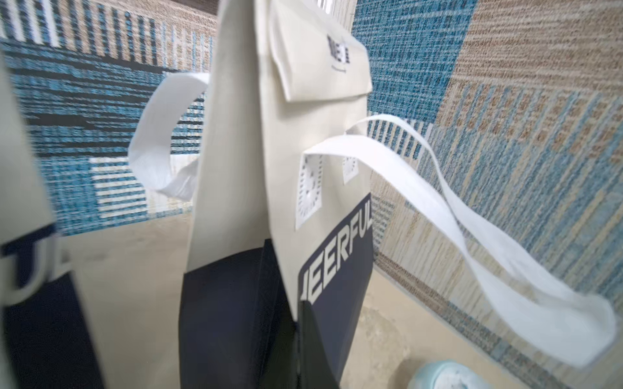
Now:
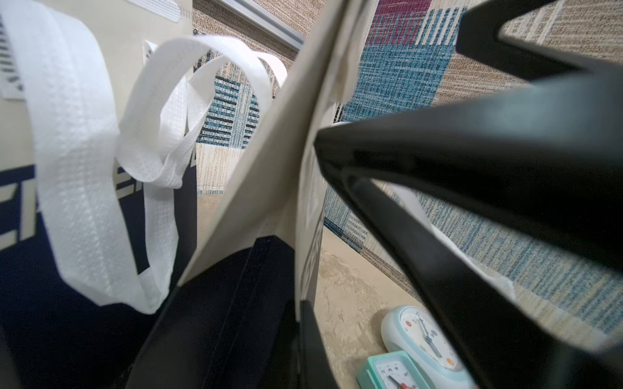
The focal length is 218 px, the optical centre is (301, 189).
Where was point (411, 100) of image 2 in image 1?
[427, 59]
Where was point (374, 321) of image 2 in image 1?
[396, 385]
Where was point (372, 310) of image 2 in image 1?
[392, 363]
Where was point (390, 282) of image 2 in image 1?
[416, 307]
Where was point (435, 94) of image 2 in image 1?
[461, 45]
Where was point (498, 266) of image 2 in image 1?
[577, 286]
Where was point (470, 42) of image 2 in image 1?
moved
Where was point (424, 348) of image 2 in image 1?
out of view
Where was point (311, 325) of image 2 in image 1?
on the gripper
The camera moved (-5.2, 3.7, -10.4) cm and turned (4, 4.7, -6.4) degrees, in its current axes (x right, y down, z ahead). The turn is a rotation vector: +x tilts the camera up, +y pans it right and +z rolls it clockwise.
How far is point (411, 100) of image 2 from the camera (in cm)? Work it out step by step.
Same point in image 1: (427, 59)
Lens distortion: small, but non-square pixels can throw off triangulation
Depth ≈ 49.1 cm
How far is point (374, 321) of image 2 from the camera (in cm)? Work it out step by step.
Same point in image 1: (396, 385)
Lens distortion: small, but non-square pixels can throw off triangulation
Depth ≈ 33.3 cm
